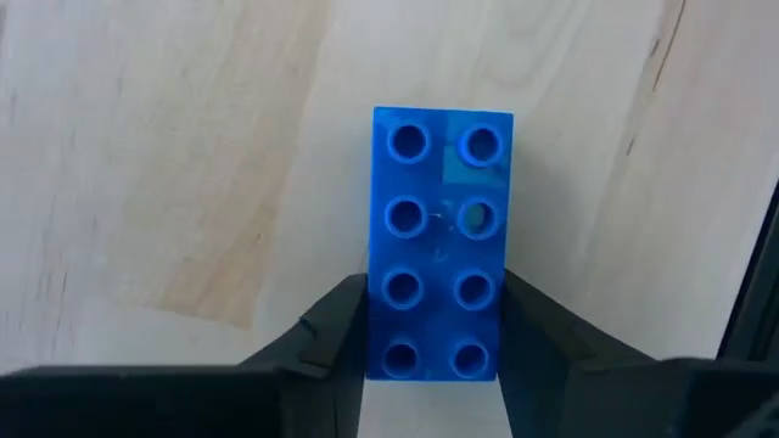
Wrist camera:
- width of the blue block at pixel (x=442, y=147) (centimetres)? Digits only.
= 3.0
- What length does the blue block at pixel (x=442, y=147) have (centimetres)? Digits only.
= 6.0
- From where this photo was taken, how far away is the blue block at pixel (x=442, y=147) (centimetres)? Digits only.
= 8.6
